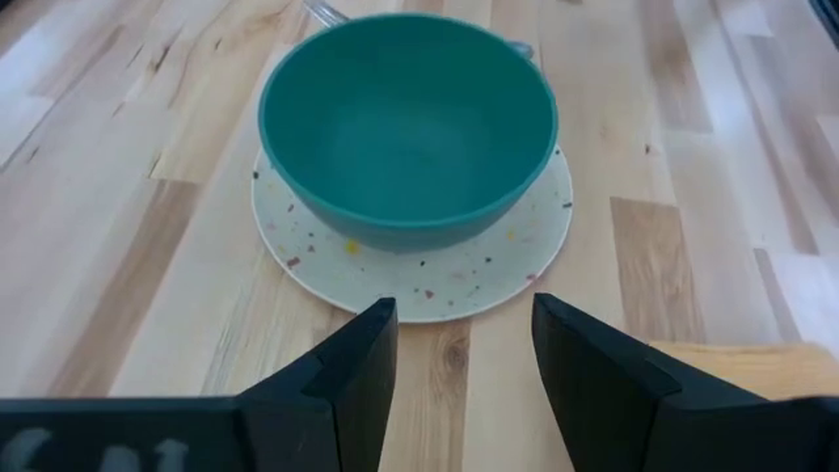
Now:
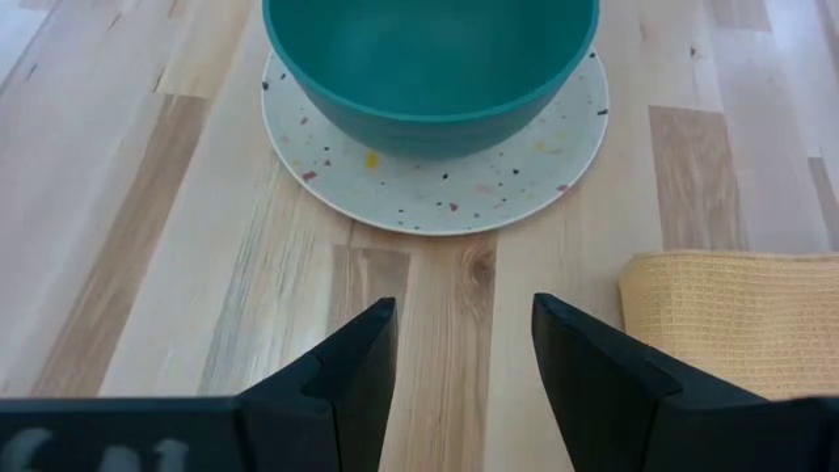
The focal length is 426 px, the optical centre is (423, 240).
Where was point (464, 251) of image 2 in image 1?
[439, 337]
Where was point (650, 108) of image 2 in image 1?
[612, 199]
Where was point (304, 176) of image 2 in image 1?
[288, 262]
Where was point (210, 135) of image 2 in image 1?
[199, 220]
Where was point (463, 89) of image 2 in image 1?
[440, 182]
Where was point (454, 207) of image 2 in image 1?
[429, 295]
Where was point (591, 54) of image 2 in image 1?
[556, 151]
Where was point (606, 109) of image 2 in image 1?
[570, 202]
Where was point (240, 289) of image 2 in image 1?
[219, 374]
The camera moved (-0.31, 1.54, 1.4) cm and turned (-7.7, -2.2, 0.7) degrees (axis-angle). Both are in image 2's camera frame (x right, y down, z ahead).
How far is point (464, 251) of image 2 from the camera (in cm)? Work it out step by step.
Same point in image 1: (439, 337)
Lens distortion: small
With the camera's turn undone = (439, 337) rotated by (7.7, 2.2, -0.7) degrees = (456, 278)
Parallax in y = 278 - 251 = 27 px
Pixels from centre = 278 - 240 = 38 px
Depth = (focal length × move down - pixels from centre × move ahead) / parallax = (426 × 1.54 - 38 × 1.4) / 27 = (656.04 - 53.2) / 27 = 602.84 / 27 = 22.3 cm
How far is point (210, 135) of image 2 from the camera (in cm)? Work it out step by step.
Same point in image 1: (199, 220)
Lens distortion: small
With the camera's turn undone = (199, 220) rotated by (7.7, 2.2, -0.7) degrees = (216, 166)
Parallax in y = 166 - 135 = 31 px
Pixels from centre = 166 - 240 = -74 px
Depth = (focal length × move down - pixels from centre × move ahead) / parallax = (426 × 1.54 - (-74) × 1.4) / 31 = (656.04 - (-103.6)) / 31 = 759.64 / 31 = 24.5 cm
